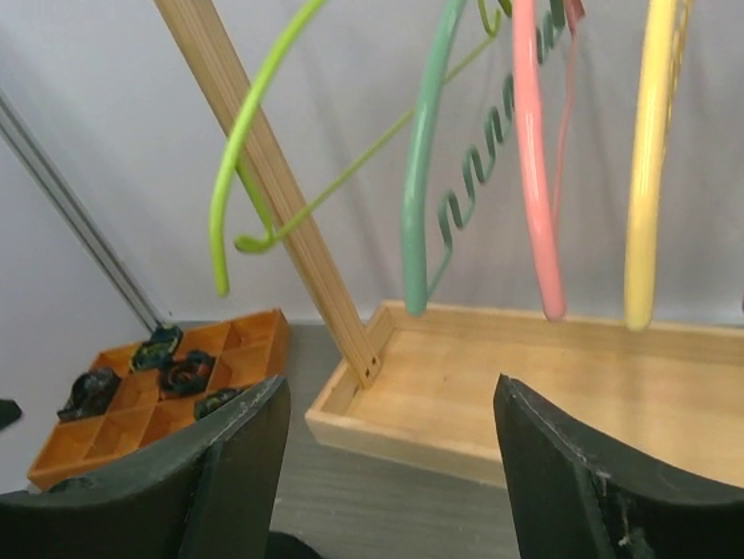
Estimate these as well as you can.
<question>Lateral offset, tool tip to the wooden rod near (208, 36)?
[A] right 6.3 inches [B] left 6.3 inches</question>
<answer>[B]</answer>
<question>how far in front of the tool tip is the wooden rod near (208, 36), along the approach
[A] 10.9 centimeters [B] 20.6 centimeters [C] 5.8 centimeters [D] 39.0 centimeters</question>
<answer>[D]</answer>
